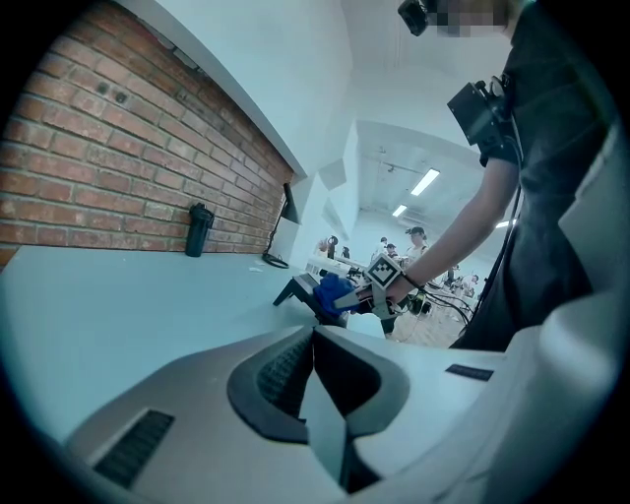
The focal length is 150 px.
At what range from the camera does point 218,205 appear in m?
0.607

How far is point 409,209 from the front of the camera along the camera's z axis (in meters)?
4.455

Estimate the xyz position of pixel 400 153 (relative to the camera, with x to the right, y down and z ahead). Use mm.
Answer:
(1655, -1892, 2315)

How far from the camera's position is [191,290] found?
0.309 m

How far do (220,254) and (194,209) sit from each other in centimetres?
28.3

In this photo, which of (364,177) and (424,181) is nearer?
(424,181)

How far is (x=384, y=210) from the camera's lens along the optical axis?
15.401 feet

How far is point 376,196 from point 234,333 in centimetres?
512.2

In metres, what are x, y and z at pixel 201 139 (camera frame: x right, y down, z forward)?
(-0.437, -0.436, 0.411)

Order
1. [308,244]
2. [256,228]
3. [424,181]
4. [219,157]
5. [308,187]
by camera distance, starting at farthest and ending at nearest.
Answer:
[424,181], [308,244], [308,187], [256,228], [219,157]

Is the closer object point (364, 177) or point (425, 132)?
point (425, 132)

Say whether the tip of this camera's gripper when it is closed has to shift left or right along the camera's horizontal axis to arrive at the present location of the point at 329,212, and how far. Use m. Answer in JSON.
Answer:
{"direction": "right", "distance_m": 0.215}

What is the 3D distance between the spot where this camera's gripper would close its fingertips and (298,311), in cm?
34.6

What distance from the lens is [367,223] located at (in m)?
4.752

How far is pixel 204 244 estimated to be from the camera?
60.1 cm

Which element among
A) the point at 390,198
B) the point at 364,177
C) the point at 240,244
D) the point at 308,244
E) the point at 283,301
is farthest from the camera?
the point at 390,198

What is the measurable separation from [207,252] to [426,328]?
4386 millimetres

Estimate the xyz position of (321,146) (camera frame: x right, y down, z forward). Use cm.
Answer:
(6.0, -85.7, 106.1)

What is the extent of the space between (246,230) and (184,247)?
1.245ft

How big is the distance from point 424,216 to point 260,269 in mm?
5571

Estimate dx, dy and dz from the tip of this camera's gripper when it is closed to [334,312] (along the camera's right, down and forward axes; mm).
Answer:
(46, 111, 269)

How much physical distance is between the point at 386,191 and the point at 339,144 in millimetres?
3590

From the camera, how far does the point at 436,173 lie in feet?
7.535

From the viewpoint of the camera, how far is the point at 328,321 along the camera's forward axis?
1.251ft

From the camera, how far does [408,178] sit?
2.973 metres

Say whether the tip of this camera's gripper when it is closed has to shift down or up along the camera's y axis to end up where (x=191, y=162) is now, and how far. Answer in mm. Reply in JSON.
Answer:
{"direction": "up", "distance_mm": 392}

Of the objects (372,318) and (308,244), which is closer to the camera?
(372,318)
